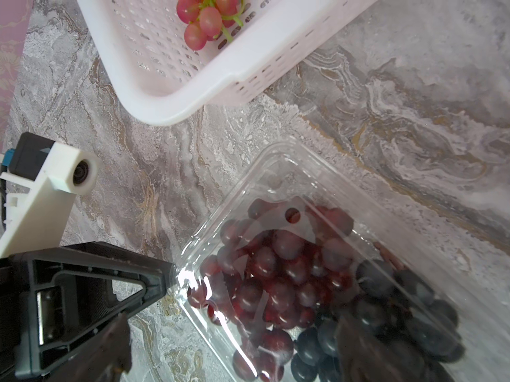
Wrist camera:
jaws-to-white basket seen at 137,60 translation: left by 2 in, then up by 4 in, then forward by 4 in
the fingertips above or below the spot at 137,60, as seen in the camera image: below
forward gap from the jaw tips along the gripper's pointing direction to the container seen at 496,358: 1 in
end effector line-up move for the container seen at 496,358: right by 7 in, then down by 2 in
